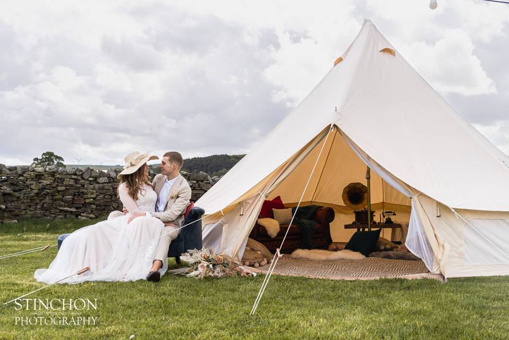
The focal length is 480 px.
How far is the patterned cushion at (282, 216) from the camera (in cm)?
635.9
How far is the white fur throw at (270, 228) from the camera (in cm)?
576.2
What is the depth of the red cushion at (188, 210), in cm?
436.3
